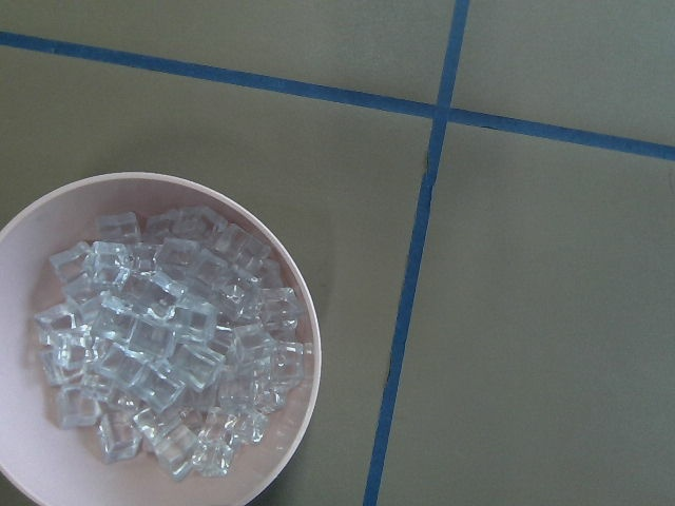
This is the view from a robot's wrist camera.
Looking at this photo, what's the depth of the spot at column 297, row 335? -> 307 mm
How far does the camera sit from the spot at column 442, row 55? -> 354 mm
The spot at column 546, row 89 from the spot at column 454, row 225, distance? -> 119 mm
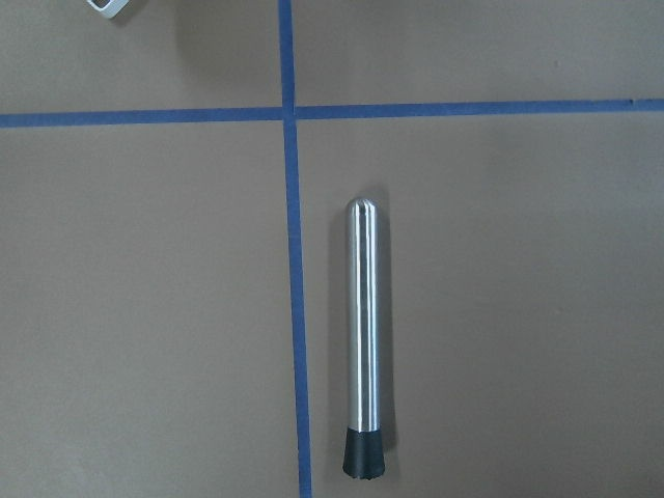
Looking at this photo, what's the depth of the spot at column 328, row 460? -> 381 mm
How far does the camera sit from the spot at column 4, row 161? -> 356 mm
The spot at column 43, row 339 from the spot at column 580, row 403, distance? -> 423 mm
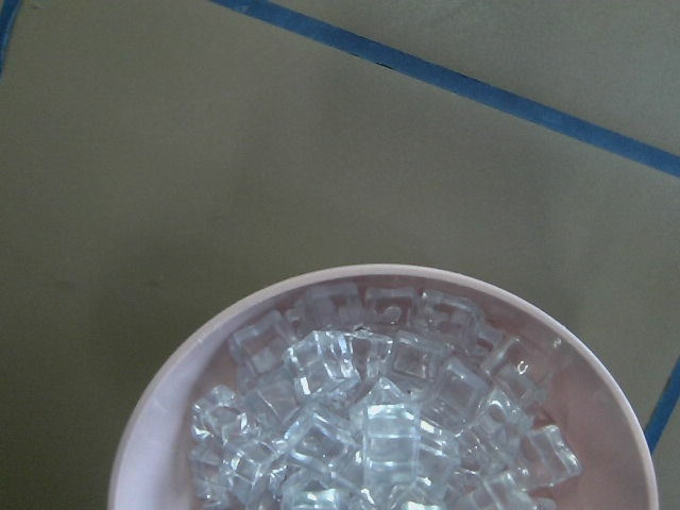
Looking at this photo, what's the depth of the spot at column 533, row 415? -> 219 mm
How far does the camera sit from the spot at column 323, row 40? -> 253 mm
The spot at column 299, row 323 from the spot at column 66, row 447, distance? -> 175 mm
